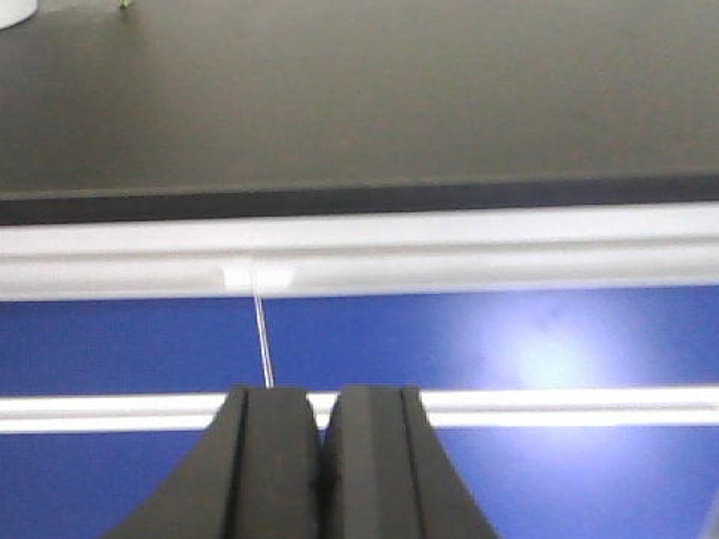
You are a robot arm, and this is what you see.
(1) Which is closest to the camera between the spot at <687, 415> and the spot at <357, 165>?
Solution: the spot at <357, 165>
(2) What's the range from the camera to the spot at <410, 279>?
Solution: 0.480 m
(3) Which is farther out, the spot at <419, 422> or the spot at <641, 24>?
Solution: the spot at <641, 24>
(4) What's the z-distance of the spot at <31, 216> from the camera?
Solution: 0.438 m
